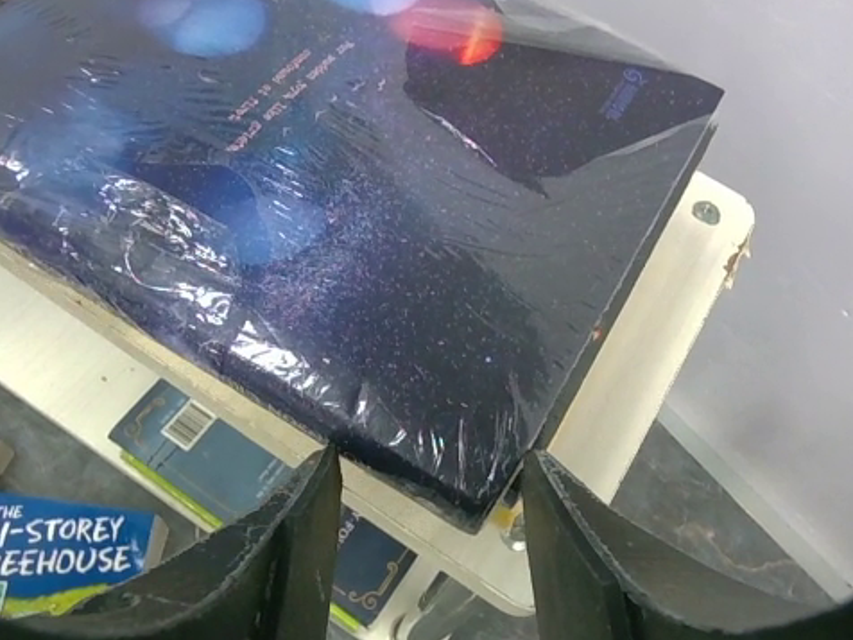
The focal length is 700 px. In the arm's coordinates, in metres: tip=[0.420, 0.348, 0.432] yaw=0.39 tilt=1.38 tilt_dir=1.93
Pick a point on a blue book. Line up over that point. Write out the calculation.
Blue book: at (215, 470)
Going straight down, the gripper lands at: (432, 466)
Offset right in the picture: about -0.093 m
Offset up in the picture: about 0.112 m
Picture right, in the arm's axes = (cos(yaw), sin(yaw)) = (cos(0.39), sin(0.39)) = (0.925, 0.380)
Picture up, in the arm's axes = (-sin(yaw), cos(yaw)) = (-0.380, 0.925)
Move = offset right * picture right + offset up * picture up = -0.093 * (0.925, 0.380) + 0.112 * (-0.380, 0.925) = (-0.129, 0.068) m
Goal = tip + move = (0.420, 0.348) + (-0.129, 0.068) = (0.291, 0.416) m
Length of the move = sqrt((-0.129)^2 + 0.068^2) = 0.146 m
Lined up before moving (within 0.02 m)? 0.146 >= 0.02, so no
